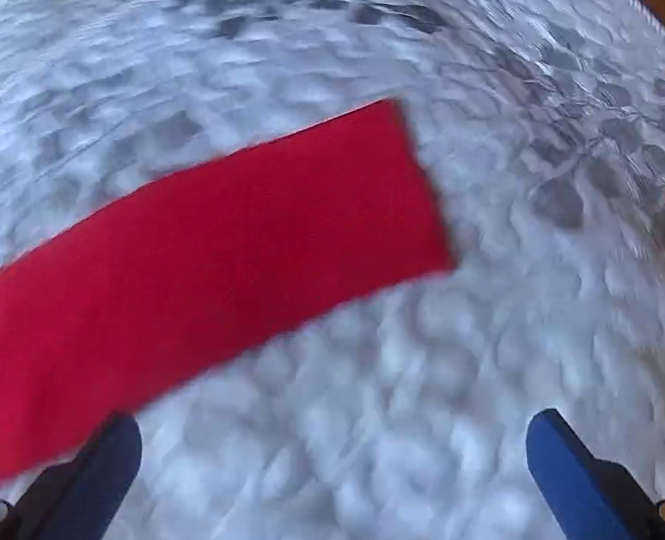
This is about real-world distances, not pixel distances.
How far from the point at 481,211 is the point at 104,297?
17.5 cm

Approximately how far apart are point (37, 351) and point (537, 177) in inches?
9.95

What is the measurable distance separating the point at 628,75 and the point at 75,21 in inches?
15.40

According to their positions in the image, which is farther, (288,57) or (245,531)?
(288,57)

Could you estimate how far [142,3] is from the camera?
0.28 m

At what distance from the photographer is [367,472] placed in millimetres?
166

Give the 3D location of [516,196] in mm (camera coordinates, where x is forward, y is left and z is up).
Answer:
(197, -82, 33)

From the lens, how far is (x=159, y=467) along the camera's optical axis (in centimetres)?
17.3

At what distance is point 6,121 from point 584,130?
364mm

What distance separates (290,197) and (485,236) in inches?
3.41

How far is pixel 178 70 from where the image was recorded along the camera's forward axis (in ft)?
0.81

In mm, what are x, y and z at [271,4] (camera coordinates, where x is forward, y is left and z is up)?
(259, 38, 166)

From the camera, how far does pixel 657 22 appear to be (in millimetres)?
244

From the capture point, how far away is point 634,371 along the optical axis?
16.5 cm

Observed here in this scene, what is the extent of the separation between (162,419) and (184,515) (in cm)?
4.1

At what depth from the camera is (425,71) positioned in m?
0.23

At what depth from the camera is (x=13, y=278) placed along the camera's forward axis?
8.34 inches

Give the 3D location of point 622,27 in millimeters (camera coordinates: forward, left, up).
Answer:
(244, -197, 168)

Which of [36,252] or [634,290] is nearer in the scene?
[634,290]

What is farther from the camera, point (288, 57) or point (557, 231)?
point (288, 57)

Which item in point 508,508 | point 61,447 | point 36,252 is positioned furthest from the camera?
point 36,252

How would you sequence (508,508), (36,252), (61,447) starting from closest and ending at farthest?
(508,508) < (61,447) < (36,252)

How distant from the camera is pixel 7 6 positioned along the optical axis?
0.33m
